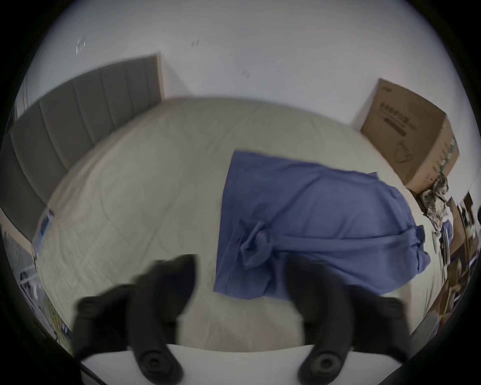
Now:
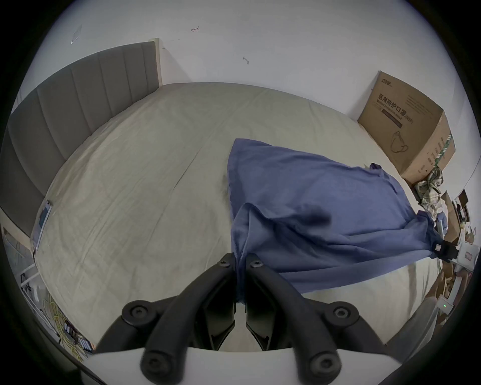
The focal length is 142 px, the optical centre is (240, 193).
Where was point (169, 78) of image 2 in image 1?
[171, 92]
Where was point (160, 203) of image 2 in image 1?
[153, 224]
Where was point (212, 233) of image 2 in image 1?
[203, 258]
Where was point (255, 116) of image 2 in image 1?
[254, 131]
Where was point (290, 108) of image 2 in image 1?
[290, 121]
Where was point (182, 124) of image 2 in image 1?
[179, 141]
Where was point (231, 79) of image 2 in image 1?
[231, 92]
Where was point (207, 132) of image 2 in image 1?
[203, 150]
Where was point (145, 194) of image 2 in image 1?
[139, 214]
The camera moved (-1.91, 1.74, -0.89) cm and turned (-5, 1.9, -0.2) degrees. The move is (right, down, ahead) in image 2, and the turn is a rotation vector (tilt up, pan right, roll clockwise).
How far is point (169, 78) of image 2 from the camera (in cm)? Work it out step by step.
In image 1: (171, 92)
Lens distortion: too large to triangulate
Depth by eye ≈ 71.2 cm
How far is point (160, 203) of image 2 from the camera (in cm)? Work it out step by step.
In image 1: (153, 224)
Lens distortion: too large to triangulate
Depth by eye ≈ 21.0 cm
